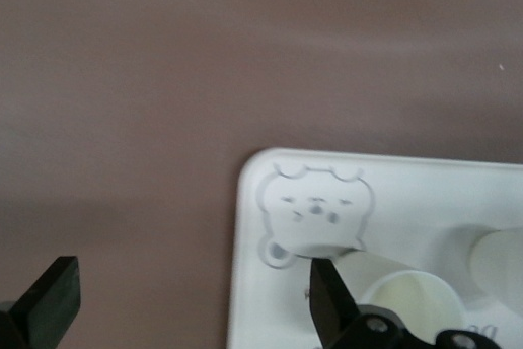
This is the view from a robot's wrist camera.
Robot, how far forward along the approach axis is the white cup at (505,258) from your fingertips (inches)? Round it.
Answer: About 6 inches.
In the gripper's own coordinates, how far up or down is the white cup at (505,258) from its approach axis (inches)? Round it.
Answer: 2 inches down.
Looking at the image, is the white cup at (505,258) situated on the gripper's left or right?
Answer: Right.
